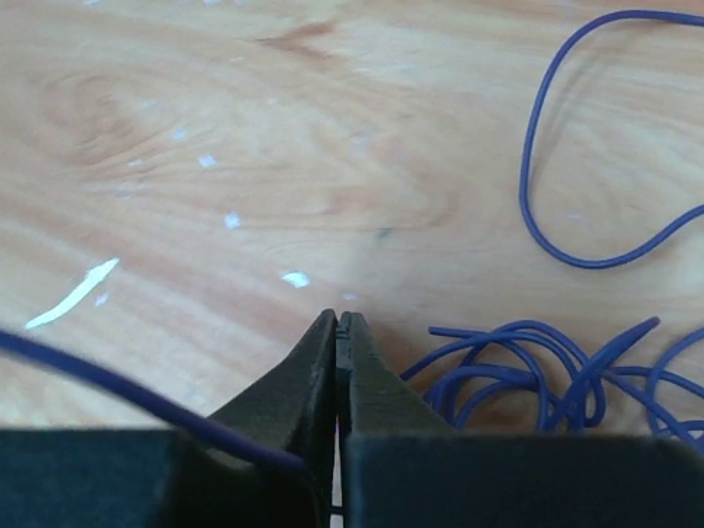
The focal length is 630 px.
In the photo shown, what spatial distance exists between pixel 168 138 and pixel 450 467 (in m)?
0.172

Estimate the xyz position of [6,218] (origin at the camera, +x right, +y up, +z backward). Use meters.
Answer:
(-0.110, 0.014, -0.200)

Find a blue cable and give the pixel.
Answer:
(47, 357)

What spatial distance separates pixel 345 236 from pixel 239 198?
0.034m

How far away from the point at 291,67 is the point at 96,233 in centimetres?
7.6

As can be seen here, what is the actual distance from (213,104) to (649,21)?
0.392ft

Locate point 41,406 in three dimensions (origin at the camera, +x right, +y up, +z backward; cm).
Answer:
(-8.8, -4.0, -18.0)

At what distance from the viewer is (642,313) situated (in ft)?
0.440

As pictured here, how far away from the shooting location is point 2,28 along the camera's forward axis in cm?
22.2

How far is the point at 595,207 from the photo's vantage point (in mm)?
142

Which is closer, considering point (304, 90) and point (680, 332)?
point (680, 332)

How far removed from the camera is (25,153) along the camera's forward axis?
0.204m

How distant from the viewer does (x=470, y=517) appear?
1.22 inches

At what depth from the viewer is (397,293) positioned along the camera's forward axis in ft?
0.502

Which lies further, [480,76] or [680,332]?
[480,76]

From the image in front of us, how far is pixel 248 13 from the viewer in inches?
7.38

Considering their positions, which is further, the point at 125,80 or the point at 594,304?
the point at 125,80

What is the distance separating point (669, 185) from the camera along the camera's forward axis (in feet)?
0.452
